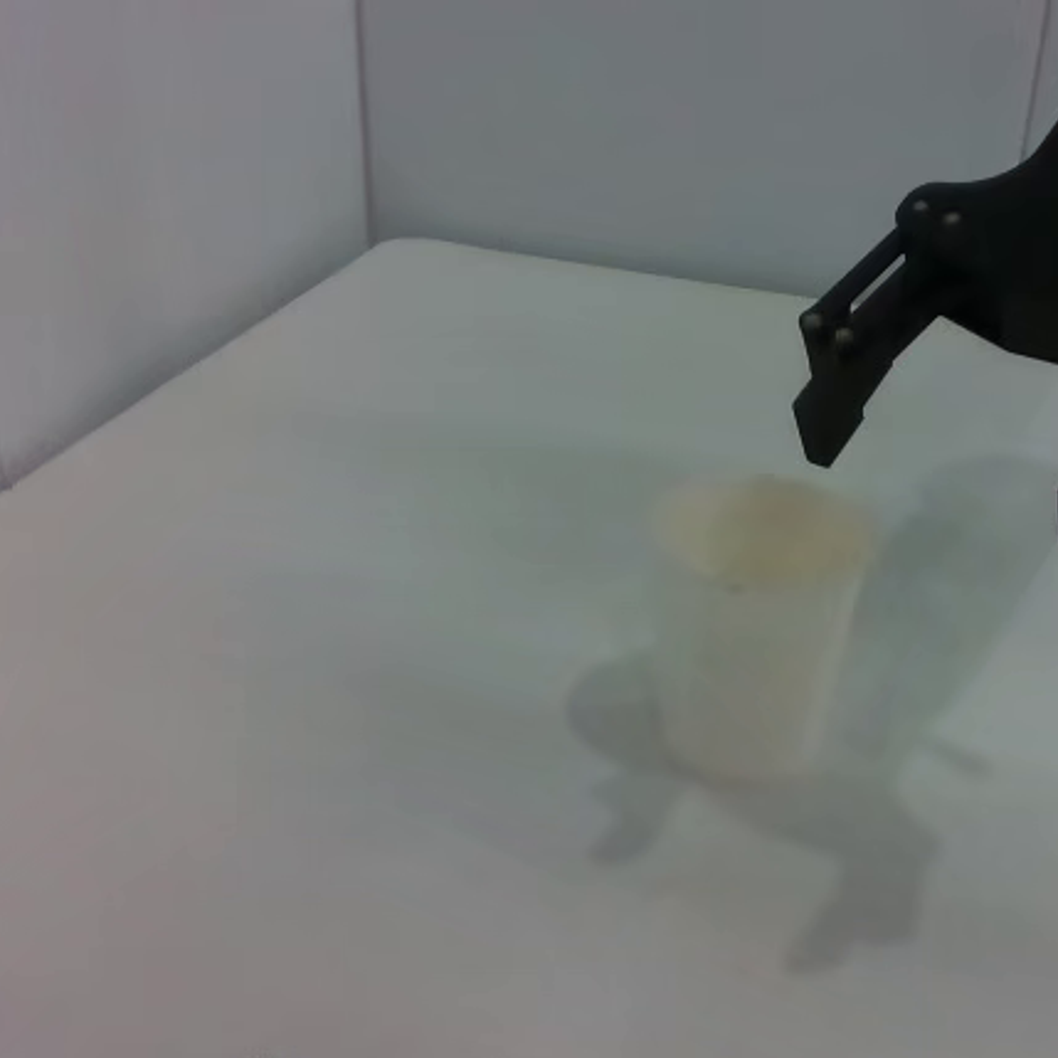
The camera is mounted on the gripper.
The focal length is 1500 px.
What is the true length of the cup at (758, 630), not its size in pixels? 0.099 metres
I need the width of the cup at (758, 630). 0.061 metres
